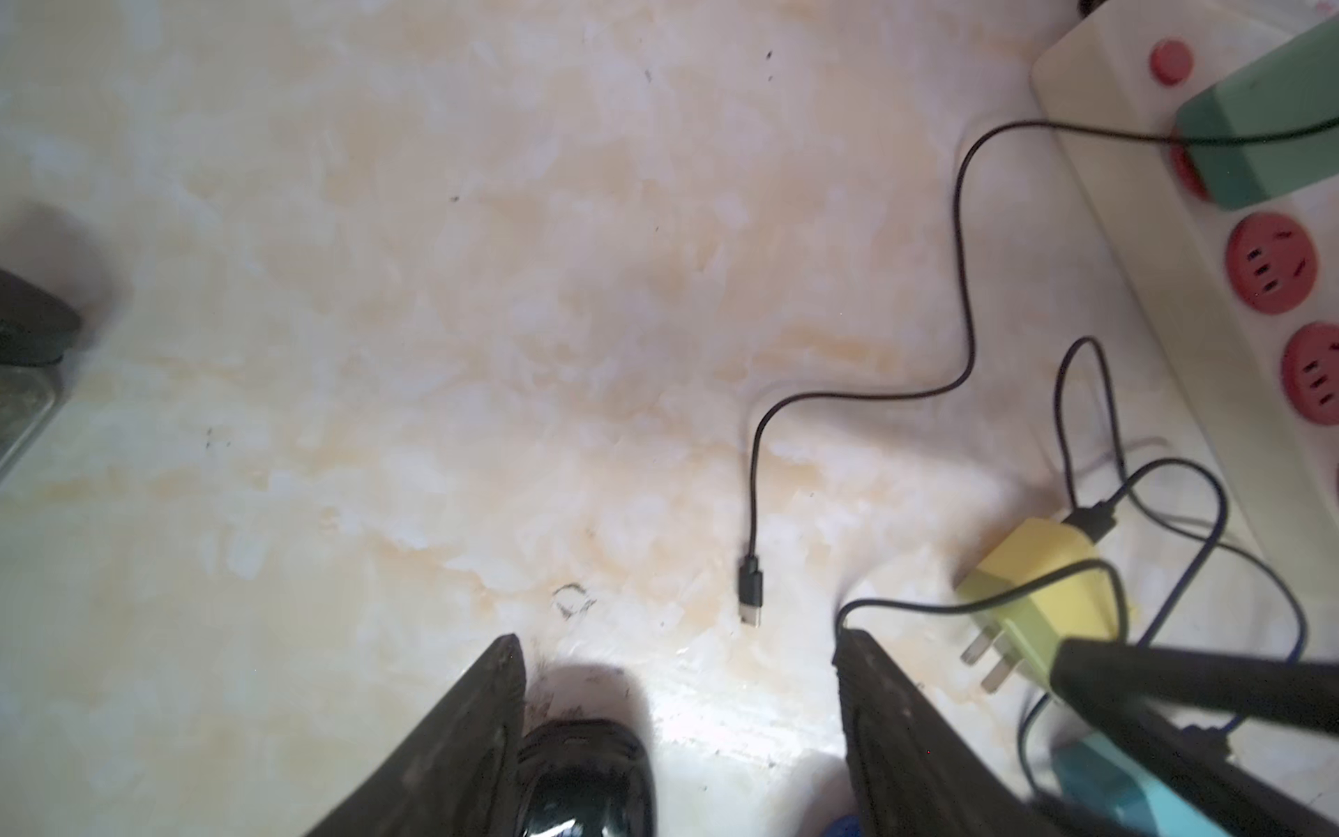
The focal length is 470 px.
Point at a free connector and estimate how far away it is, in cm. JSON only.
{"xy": [752, 590], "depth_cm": 17.9}
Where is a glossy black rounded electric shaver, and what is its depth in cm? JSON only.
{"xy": [579, 775], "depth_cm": 14.3}
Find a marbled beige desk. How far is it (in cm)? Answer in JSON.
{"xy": [434, 290], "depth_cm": 17.7}
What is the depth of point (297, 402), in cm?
17.1
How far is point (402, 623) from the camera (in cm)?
17.1
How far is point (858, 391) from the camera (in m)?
0.190
